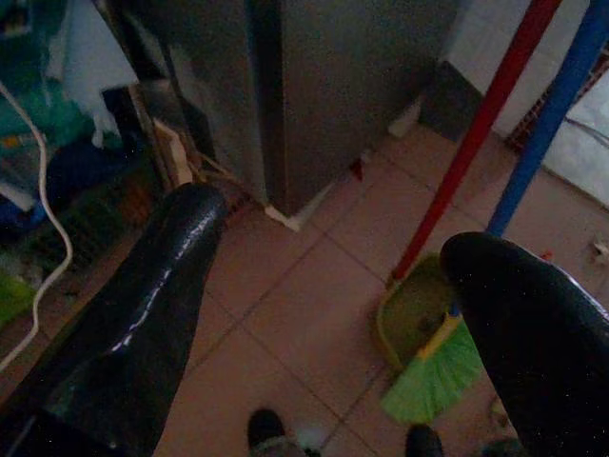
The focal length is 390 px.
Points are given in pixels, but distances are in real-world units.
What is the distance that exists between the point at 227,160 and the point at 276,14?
1.383 feet

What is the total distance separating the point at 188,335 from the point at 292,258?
2.704 feet

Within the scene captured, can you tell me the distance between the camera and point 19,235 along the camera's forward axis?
24.31 inches

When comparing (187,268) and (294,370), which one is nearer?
(187,268)

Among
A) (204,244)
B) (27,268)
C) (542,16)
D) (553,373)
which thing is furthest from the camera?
(27,268)

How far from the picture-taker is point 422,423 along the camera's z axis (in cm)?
75.8

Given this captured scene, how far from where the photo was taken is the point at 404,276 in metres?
0.746

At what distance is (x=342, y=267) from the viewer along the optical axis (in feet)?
2.957

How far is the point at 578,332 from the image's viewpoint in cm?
6.1

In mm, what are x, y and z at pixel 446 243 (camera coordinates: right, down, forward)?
(38, 4, 105)

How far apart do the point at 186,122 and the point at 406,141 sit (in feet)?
1.926

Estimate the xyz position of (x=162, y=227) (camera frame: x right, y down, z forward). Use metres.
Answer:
(-0.029, 0.000, 0.078)

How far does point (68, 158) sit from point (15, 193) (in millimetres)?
91

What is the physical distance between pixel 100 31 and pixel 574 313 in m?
0.621

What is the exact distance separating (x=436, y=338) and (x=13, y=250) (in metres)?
0.741

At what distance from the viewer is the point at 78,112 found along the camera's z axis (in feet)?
1.532

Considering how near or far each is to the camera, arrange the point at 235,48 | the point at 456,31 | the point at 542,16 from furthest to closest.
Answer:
the point at 456,31
the point at 235,48
the point at 542,16

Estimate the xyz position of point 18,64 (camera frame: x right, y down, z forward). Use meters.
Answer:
(-0.343, -0.194, 0.456)

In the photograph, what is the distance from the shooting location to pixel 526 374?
0.069m

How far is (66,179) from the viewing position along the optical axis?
2.054ft

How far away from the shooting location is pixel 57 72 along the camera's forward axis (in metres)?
0.462

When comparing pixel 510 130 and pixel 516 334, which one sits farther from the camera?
pixel 510 130
